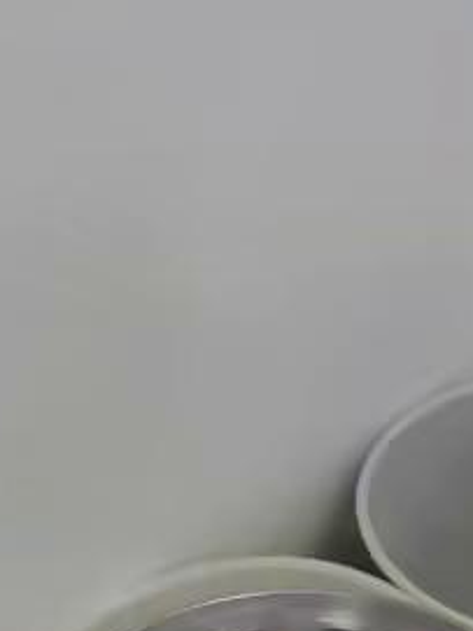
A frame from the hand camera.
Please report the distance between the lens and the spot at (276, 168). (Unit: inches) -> Around 15.9in.
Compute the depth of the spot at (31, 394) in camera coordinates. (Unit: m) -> The spot at (31, 394) sits about 0.363m away.
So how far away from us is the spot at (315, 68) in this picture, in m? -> 0.402m from the camera.
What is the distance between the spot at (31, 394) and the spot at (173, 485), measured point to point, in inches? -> About 3.6in.
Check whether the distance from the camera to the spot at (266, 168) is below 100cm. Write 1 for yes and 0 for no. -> 1
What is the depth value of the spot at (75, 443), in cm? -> It's roughly 38.1cm from the lens.
